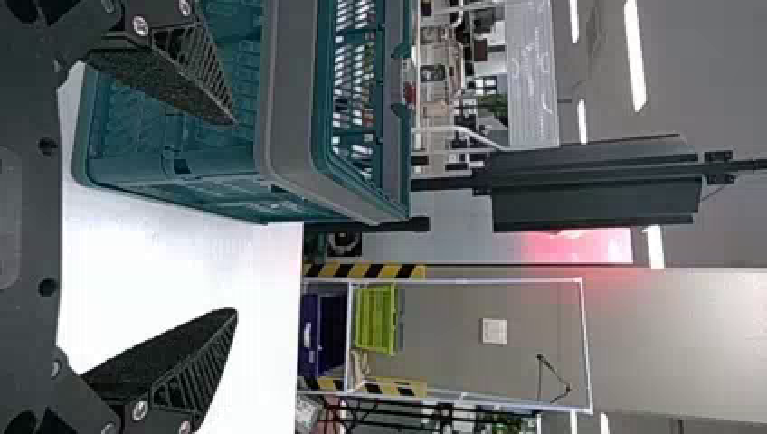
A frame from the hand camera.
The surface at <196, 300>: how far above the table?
approx. 0.000 meters
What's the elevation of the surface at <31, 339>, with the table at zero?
approx. 0.266 meters
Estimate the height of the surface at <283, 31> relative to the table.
approx. 0.207 meters
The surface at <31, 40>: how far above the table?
approx. 0.265 meters
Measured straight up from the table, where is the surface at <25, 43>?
approx. 0.265 meters
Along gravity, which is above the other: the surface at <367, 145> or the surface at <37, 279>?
the surface at <37, 279>
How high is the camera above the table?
approx. 0.370 meters
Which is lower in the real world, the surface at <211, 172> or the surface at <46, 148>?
the surface at <211, 172>
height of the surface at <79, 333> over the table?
approx. 0.000 meters
